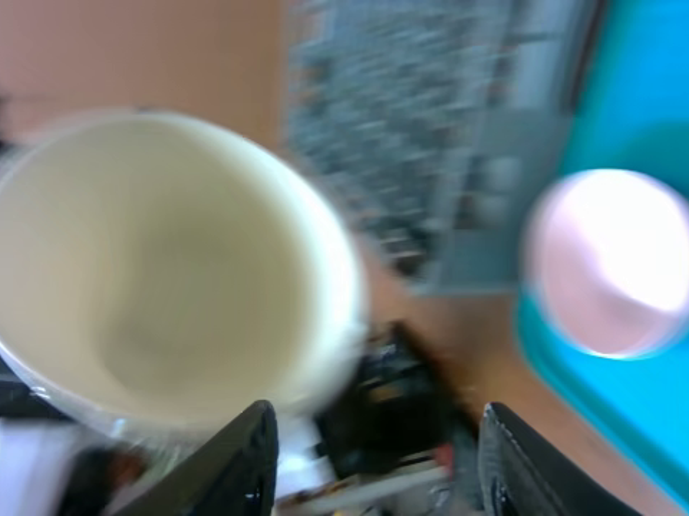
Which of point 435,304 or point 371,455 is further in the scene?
point 435,304

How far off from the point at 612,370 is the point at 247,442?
337mm

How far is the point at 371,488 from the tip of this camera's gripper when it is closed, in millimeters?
422

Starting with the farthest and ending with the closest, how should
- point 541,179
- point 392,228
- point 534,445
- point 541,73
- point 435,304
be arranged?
point 435,304, point 392,228, point 541,179, point 541,73, point 534,445

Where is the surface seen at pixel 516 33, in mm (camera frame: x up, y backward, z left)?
(152, -305, -116)

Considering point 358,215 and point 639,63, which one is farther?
point 358,215

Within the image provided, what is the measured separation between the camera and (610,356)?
28.1 centimetres

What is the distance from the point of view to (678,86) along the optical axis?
280 mm

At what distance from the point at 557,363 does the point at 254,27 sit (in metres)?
0.725

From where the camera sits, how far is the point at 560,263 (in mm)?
332

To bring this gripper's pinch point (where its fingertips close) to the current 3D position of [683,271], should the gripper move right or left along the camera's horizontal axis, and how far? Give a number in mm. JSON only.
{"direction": "right", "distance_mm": 202}

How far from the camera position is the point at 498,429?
0.261 ft

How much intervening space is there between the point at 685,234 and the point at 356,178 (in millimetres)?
417

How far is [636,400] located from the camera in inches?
12.38

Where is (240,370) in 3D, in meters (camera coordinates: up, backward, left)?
(-0.036, -0.150, 0.033)

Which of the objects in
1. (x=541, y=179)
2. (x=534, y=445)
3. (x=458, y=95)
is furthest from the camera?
(x=458, y=95)

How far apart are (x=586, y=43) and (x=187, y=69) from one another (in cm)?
65.7

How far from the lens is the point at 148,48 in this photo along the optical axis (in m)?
0.764

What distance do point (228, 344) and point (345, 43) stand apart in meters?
0.609

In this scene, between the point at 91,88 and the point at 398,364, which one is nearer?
the point at 398,364

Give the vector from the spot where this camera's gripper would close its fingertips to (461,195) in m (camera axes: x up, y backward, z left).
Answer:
(0.082, -0.255, -0.083)

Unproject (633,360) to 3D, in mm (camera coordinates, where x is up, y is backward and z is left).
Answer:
(-73, -315, -205)

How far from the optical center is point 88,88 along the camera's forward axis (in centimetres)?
75.2

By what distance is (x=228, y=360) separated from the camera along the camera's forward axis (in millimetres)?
152

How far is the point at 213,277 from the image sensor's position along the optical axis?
0.163 metres

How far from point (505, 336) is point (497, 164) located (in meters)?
0.177

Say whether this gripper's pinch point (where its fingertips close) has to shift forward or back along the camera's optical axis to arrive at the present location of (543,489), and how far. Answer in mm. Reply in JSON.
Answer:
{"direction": "back", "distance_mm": 35}
